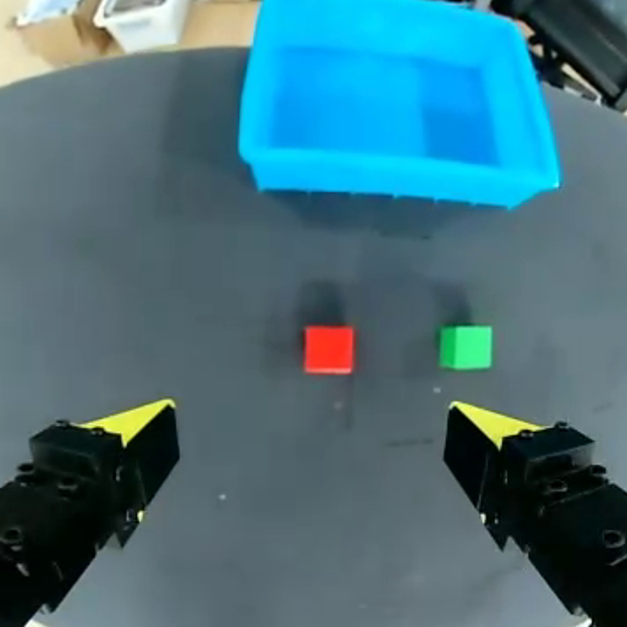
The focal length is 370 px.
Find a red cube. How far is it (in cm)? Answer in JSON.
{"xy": [328, 346], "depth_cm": 24.2}
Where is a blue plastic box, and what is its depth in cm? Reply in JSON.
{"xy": [379, 94], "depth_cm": 30.3}
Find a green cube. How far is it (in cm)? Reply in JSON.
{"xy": [465, 346], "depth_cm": 24.5}
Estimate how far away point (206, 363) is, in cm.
26.2
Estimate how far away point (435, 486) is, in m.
0.255
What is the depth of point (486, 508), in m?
0.066
